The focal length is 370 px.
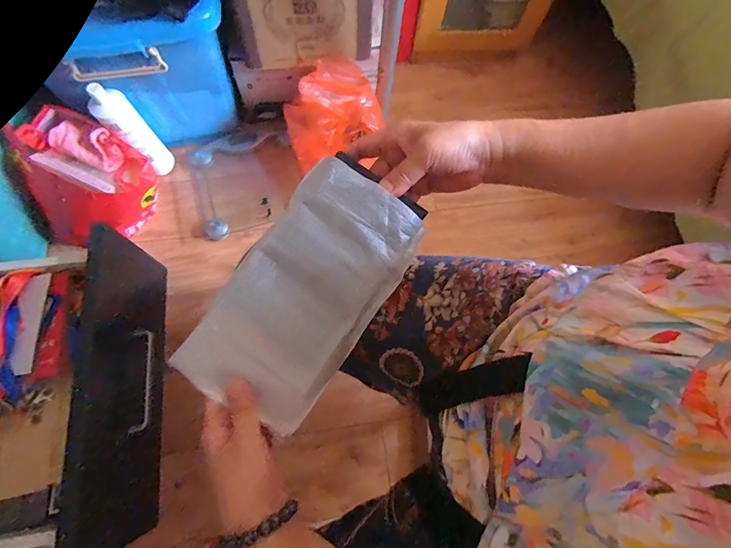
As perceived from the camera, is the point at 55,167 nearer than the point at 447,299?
No

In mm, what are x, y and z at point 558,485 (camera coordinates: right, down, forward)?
(129, 141, 244)

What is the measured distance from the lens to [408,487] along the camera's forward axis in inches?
16.84

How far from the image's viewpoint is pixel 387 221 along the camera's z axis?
13.08 inches

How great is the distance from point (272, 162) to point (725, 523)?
0.970m

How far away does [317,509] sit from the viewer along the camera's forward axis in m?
0.682

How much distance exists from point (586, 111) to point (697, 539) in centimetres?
119.4

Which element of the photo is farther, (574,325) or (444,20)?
(444,20)

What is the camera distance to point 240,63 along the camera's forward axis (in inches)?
32.70

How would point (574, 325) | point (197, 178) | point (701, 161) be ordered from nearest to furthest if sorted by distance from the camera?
1. point (574, 325)
2. point (701, 161)
3. point (197, 178)

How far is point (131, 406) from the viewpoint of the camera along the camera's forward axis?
1.546 feet

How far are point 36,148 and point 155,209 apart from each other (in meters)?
0.247

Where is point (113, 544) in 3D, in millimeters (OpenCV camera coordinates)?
(-269, 289, 392)

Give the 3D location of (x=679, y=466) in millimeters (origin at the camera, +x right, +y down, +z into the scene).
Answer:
(157, 96, 183)

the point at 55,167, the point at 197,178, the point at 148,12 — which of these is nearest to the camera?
the point at 148,12

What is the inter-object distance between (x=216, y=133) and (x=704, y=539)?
1033 millimetres

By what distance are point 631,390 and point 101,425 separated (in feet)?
1.772

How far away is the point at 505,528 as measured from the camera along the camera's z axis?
0.859 ft

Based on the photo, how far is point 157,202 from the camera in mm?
931

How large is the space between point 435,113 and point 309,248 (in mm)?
945

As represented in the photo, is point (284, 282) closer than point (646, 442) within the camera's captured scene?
No

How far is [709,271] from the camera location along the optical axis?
20.0cm

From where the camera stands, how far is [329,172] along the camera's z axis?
338 millimetres
